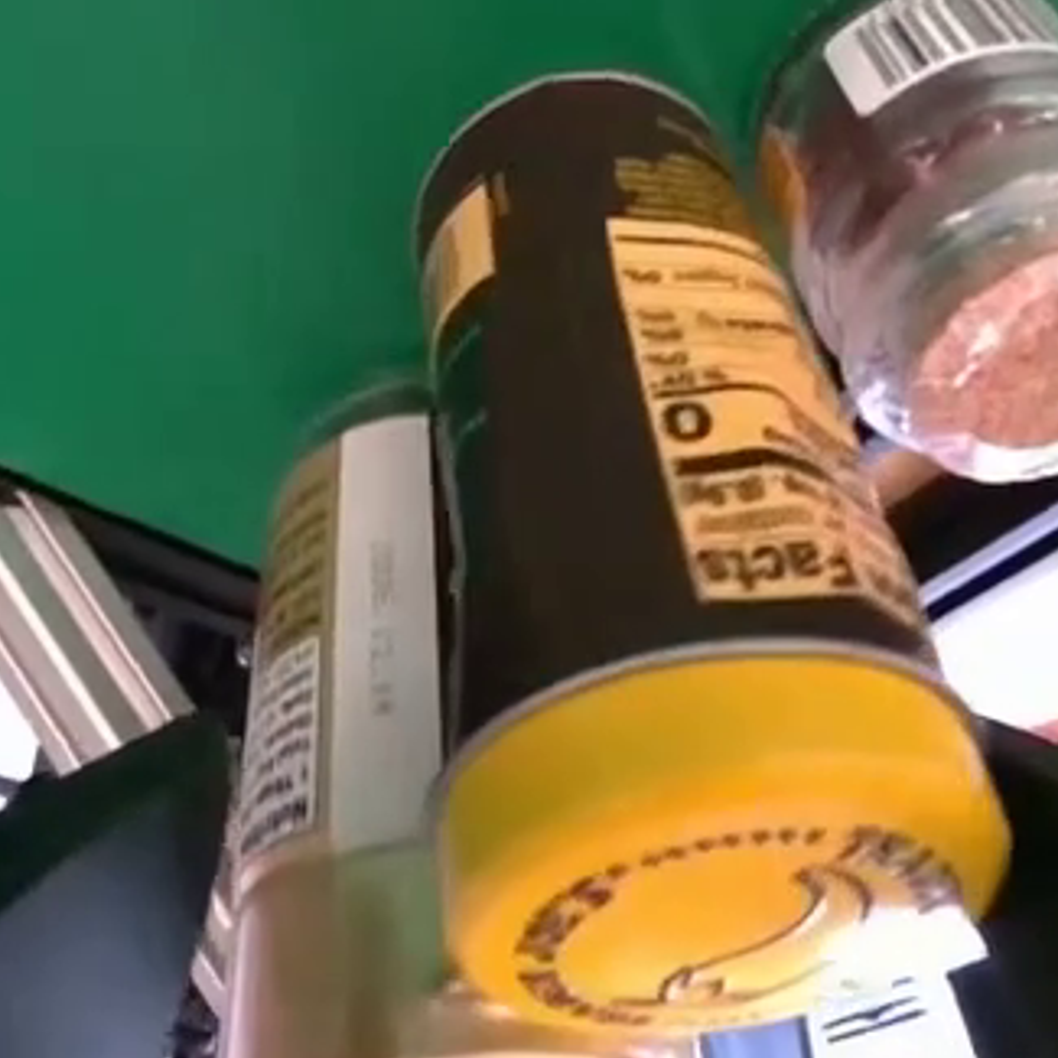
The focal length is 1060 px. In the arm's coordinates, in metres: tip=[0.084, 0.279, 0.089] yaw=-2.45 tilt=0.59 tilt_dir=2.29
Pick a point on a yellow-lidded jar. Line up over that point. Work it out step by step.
Yellow-lidded jar: at (668, 561)
Spot straight below the gripper: (560, 243)
Gap right in the picture ≈ 0.004 m
Gap up in the picture ≈ 0.025 m, after correcting for the viewing angle (in raw pixels, the point is below the landing spot)
Picture right, in the arm's axes = (cos(yaw), sin(yaw)) = (cos(-2.45), sin(-2.45)) = (-0.770, -0.638)
Picture up, in the arm's axes = (-sin(yaw), cos(yaw)) = (0.638, -0.770)
Move = gap right × picture right + gap up × picture up = 0.004 × (-0.770, -0.638) + 0.025 × (0.638, -0.770) = (0.013, -0.022) m
Goal = tip + move = (0.084, 0.279) + (0.013, -0.022) = (0.097, 0.257) m
Distance to move = √(0.013² + (-0.022)²) = 0.026 m
Lined up to begin with (within 0.02 m)? 0.026 ≥ 0.02, so no
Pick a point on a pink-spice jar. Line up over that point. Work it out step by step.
Pink-spice jar: at (1001, 229)
Spot straight below the gripper: (560, 243)
Gap right in the picture ≈ 0.041 m
Gap up in the picture ≈ 0.034 m
Picture right, in the arm's axes = (cos(yaw), sin(yaw)) = (cos(-2.45), sin(-2.45)) = (-0.770, -0.638)
Picture up, in the arm's axes = (-sin(yaw), cos(yaw)) = (0.638, -0.770)
Move = gap right × picture right + gap up × picture up = 0.041 × (-0.770, -0.638) + 0.034 × (0.638, -0.770) = (-0.010, -0.052) m
Goal = tip + move = (0.084, 0.279) + (-0.010, -0.052) = (0.074, 0.227) m
Distance to move = √((-0.010)² + (-0.052)²) = 0.053 m
Lined up to begin with (within 0.02 m)? 0.053 ≥ 0.02, so no
